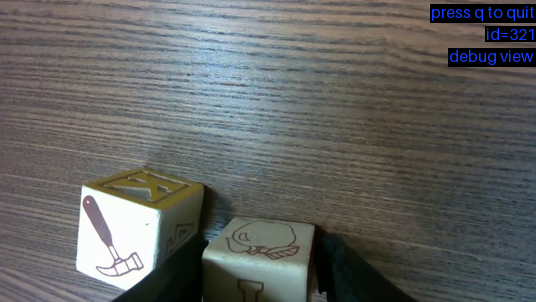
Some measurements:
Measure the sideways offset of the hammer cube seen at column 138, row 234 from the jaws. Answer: left by 38 mm
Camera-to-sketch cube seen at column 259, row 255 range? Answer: roughly 76 mm
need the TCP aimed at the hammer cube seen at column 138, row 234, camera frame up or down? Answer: up
